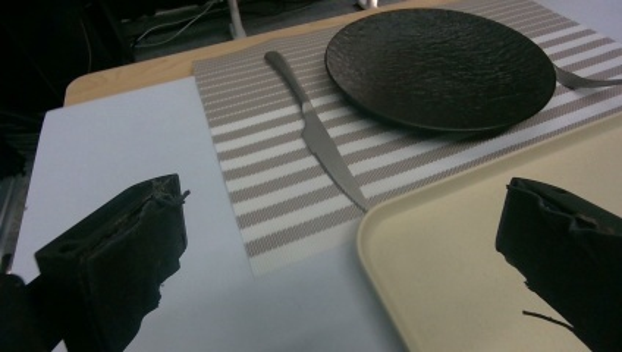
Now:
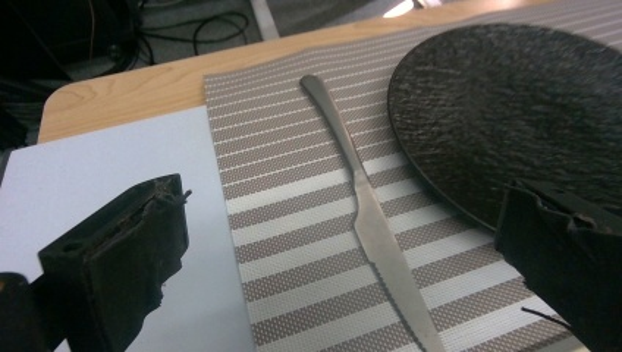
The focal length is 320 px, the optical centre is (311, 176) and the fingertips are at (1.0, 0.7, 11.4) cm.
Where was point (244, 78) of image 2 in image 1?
[223, 60]
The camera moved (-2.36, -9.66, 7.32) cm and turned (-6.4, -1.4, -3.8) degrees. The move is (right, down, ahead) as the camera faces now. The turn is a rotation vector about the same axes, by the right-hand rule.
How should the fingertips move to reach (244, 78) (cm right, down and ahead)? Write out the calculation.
In image 1: (223, 60)
Lens distortion: small
Corrected for the turn = (223, 60) rotated by (6.4, 1.4, 3.8) degrees = (237, 13)
Disparity in y = 13 - 78 = -65 px
Pixels from centre = 13 - 176 = -163 px
Depth = (focal length * move down - pixels from centre * move ahead) / disparity = (320 * (-9.66) - (-163) * 7.32) / (-65) = (-3091.2 - (-1193.16)) / (-65) = -1898.04 / (-65) = 29.2 cm
Right of the camera = (x - centre x) * depth / focal length = (244 - 311) * 29.2 / 320 = -6.1 cm
Down from the camera = (y - centre y) * depth / focal length = (78 - 176) * 29.2 / 320 = -8.9 cm
From the fingertips = (right, down, depth) - fingertips = (-6.1, -8.9, 29.2) - (1.0, 0.7, 11.4) = (-7.1, -9.6, 17.8) cm
Would the fingertips close on that exact spot? no
